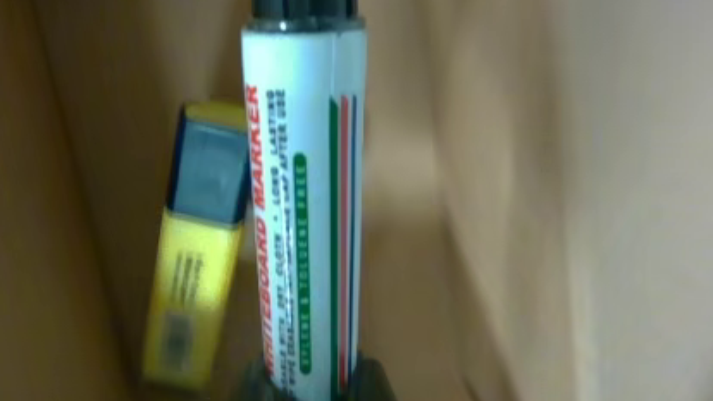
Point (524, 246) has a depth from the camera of 0.153 m.
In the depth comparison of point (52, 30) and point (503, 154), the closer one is point (503, 154).
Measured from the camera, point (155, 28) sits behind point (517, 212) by 0.040 m.
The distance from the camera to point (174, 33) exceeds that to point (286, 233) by 0.121 m.
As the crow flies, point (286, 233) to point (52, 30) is 0.165 m.
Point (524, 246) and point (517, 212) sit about 0.009 m from each other.
